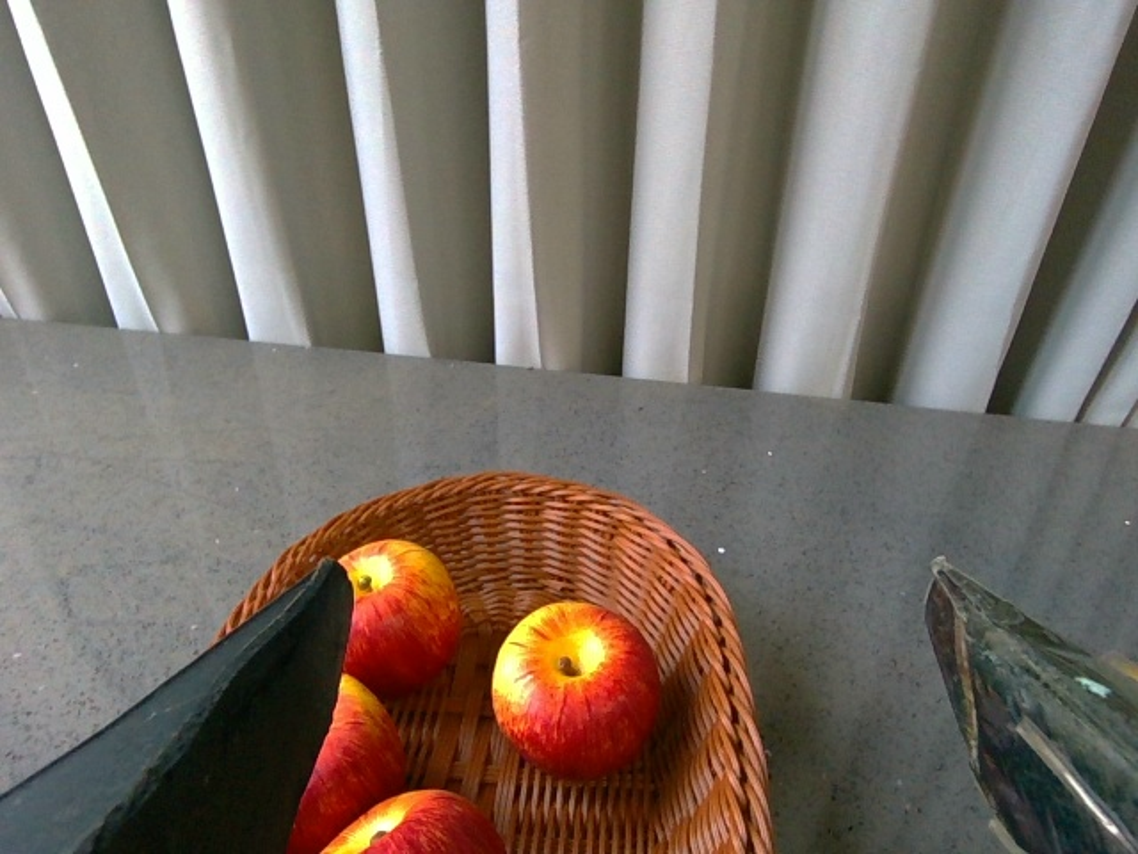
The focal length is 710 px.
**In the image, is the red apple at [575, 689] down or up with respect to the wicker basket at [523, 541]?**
down

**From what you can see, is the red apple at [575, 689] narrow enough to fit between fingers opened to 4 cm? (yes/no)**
no

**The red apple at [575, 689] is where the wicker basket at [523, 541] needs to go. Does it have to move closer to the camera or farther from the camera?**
closer

